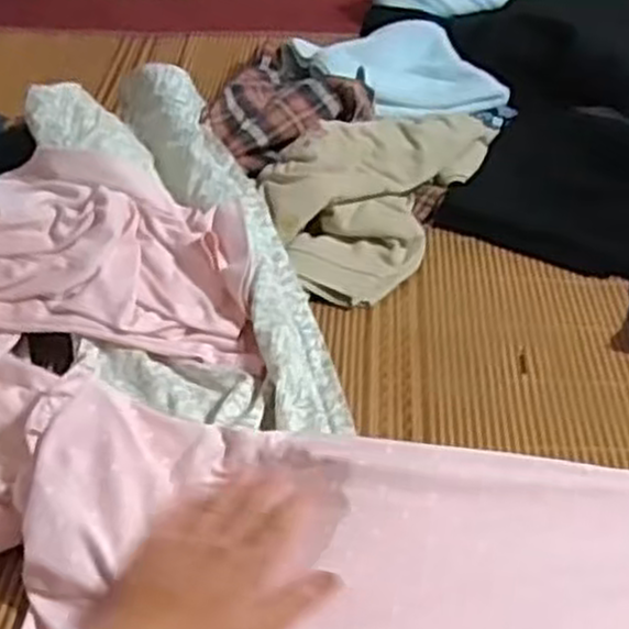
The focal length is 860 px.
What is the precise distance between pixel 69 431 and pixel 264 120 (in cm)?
42.7

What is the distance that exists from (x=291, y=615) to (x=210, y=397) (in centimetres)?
22.3

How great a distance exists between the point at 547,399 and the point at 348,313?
0.607 ft

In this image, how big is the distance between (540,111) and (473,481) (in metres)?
0.541

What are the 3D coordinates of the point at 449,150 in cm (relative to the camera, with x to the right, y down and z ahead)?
(13.3, -16.1, 85.5)

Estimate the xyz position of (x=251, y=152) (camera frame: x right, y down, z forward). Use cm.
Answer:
(-6.2, -15.9, 85.6)

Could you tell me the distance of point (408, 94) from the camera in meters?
0.954

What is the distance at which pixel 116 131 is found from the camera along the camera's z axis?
793 mm

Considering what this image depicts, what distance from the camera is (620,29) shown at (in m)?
0.941

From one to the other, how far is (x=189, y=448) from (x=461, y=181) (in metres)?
0.428

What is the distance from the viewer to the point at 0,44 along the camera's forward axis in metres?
1.145

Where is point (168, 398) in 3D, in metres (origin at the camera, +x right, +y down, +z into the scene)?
(-0.111, 0.064, 0.654)

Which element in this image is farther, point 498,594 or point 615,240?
point 615,240

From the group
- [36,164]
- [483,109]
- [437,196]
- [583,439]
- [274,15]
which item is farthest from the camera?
[274,15]

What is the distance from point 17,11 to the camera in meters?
1.249

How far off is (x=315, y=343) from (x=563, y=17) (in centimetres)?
51.1

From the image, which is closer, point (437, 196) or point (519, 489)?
point (519, 489)

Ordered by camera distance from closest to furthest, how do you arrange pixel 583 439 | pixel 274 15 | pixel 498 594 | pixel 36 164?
pixel 498 594
pixel 583 439
pixel 36 164
pixel 274 15

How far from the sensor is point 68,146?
2.519 ft

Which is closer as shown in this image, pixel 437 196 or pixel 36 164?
pixel 36 164

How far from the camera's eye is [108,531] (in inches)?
20.78

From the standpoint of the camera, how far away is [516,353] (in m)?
0.695

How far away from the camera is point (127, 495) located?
0.545m
